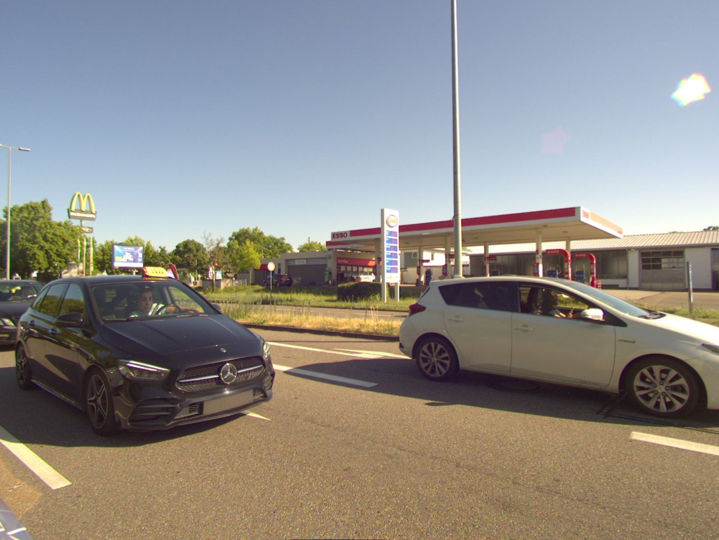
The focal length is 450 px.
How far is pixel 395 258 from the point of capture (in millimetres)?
32329

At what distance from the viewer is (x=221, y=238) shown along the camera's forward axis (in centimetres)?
4701

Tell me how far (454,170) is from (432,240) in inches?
1414

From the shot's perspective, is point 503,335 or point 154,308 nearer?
point 503,335

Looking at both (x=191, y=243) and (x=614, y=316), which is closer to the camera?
(x=614, y=316)

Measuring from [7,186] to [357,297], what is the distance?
24.7 metres

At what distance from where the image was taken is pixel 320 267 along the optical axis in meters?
56.4

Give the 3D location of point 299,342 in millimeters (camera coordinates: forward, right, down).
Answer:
(10090, -1364, 1586)

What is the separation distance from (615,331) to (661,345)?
0.42 m

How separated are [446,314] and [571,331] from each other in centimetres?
156

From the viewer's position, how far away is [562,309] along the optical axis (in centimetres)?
638

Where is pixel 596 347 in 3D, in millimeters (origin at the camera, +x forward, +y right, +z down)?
(5084, 2598, 830)

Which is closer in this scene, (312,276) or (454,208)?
(454,208)

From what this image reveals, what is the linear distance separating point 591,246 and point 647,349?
5493 cm

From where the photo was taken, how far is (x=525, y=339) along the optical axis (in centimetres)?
558

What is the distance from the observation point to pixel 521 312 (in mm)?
6589

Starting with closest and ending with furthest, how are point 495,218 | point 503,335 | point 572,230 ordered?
1. point 503,335
2. point 495,218
3. point 572,230

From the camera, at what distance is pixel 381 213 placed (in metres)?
31.4

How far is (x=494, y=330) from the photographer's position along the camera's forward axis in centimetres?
581

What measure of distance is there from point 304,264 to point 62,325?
5359 cm

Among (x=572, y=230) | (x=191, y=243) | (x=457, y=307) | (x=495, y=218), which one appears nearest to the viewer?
(x=457, y=307)

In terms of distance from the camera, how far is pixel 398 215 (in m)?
32.7

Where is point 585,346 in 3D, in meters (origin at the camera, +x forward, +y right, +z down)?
(5.16, 2.52, 0.83)
